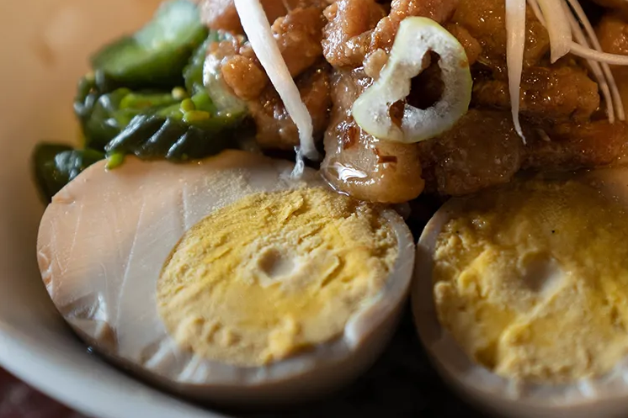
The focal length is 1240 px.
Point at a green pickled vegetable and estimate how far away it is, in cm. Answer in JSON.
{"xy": [177, 132], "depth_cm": 17.8}
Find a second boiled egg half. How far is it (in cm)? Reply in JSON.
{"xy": [225, 273], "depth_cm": 16.1}
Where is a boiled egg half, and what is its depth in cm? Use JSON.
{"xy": [613, 291], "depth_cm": 16.0}
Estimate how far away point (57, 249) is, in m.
0.17
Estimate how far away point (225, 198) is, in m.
0.17
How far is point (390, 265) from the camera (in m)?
0.16
